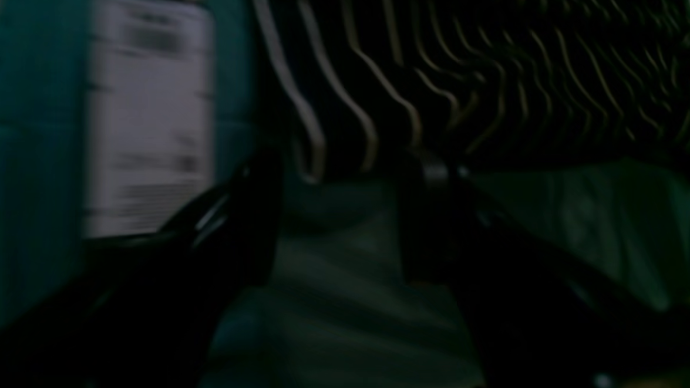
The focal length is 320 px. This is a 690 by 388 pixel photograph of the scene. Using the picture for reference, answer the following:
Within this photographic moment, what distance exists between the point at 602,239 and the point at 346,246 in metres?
0.26

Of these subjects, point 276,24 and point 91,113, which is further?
point 276,24

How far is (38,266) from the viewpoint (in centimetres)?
13.1

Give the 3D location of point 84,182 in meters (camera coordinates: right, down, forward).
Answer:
(-0.116, -0.005, 0.143)

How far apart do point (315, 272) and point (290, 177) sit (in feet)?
0.18

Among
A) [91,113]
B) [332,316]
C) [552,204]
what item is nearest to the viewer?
[91,113]

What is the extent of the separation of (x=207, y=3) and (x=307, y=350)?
7.93 inches

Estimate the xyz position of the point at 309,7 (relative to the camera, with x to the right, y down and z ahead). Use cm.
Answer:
(-2.1, -11.0, 19.0)

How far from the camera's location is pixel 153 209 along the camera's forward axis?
0.14 m

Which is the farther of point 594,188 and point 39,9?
point 594,188

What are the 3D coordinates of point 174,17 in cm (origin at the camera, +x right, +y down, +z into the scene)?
(-8.4, -8.6, 15.8)

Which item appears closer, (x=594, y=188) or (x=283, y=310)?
(x=283, y=310)

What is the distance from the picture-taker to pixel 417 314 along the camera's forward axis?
0.20 metres

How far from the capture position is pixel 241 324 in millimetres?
161

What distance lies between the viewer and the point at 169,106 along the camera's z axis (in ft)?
0.50

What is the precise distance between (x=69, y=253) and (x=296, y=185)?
0.11 m

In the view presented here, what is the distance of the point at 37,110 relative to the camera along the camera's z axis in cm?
14.0

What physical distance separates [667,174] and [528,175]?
238mm

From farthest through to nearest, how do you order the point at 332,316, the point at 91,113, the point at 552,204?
the point at 552,204 → the point at 332,316 → the point at 91,113

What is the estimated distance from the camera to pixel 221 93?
17.8 centimetres

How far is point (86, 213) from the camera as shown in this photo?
5.56 inches

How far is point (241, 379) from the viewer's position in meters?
0.16
